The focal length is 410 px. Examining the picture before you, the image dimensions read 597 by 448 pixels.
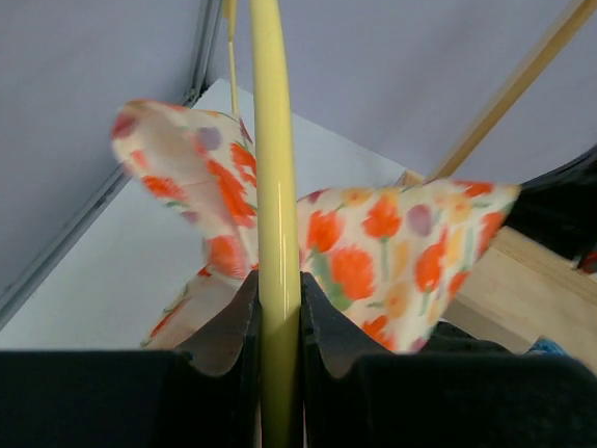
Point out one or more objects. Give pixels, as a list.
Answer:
- skirt (394, 246)

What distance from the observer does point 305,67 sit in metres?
0.749

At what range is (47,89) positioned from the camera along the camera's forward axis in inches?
15.35

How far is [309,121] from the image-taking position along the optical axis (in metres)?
0.828

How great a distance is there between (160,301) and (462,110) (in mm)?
603

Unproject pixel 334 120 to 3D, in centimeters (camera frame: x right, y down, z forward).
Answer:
(7.2, -20.7, 81.2)

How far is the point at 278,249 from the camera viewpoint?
0.358 ft

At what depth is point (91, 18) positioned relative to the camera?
0.408 meters

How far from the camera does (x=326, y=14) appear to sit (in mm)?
677

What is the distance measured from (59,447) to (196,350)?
0.160 feet

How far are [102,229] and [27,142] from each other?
156mm

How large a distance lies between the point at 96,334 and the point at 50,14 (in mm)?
319

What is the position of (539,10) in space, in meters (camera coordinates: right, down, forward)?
(0.355, -0.314, 0.601)

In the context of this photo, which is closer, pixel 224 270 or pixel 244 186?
pixel 224 270

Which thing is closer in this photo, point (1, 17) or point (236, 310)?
point (236, 310)

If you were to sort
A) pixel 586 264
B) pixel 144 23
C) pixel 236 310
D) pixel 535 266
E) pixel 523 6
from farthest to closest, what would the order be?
pixel 535 266 > pixel 523 6 > pixel 144 23 > pixel 586 264 > pixel 236 310

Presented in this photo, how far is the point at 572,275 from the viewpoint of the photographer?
752mm

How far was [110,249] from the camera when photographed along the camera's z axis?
50.7 cm
